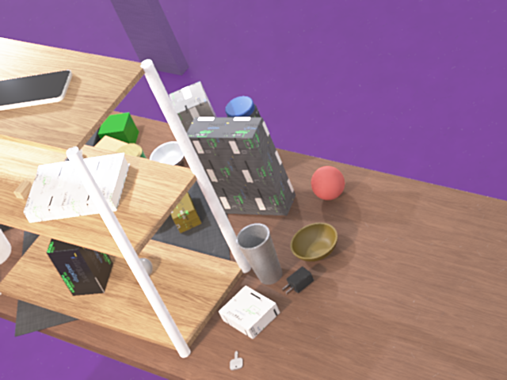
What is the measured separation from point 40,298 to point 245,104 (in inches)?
22.50

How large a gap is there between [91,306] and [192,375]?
30.8cm

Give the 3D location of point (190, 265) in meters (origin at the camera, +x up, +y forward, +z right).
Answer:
(-0.149, 2.884, -0.124)

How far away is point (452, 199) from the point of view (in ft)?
9.19

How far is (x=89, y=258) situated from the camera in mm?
2864

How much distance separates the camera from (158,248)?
295.1cm

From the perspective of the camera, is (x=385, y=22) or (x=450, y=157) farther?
(x=385, y=22)

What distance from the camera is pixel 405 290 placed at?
2.67 meters

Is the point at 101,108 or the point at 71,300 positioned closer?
the point at 101,108

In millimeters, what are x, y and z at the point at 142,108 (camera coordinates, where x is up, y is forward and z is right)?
(253, 4568, -345)

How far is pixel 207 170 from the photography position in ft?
9.49

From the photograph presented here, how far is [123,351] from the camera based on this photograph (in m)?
2.80

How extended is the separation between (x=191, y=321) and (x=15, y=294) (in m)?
0.43

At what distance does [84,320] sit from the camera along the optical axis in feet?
9.47

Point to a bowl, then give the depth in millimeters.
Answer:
(169,153), 3165 millimeters

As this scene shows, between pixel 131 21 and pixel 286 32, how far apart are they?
1.600 ft

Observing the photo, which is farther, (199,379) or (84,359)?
(84,359)

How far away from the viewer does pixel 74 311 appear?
114.11 inches
